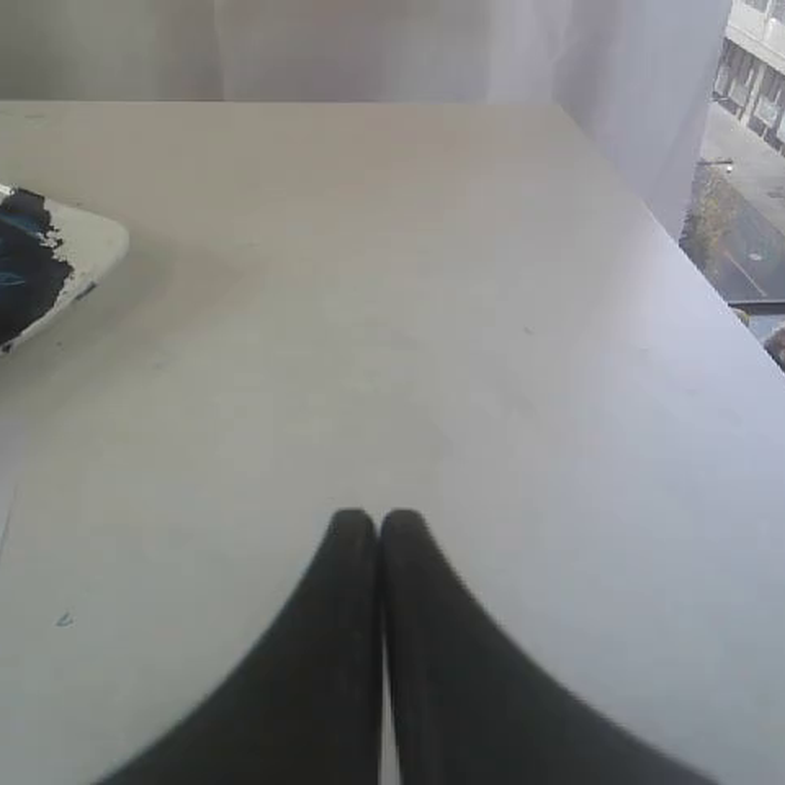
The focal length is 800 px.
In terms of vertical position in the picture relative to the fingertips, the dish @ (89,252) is further up.
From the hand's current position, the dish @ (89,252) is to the left.
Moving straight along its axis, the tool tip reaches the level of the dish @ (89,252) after 33.7 centimetres.
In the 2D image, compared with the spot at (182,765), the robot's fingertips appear higher.
